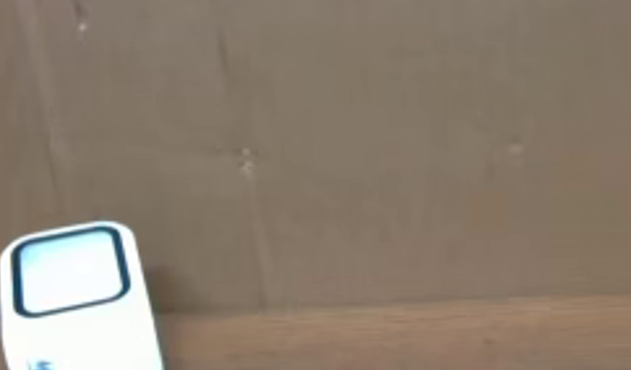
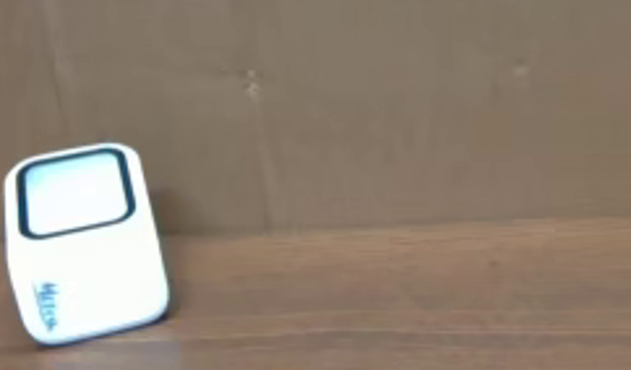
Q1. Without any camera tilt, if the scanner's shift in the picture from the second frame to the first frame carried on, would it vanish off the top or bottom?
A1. bottom

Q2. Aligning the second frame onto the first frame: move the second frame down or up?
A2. down

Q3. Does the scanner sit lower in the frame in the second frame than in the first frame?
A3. no

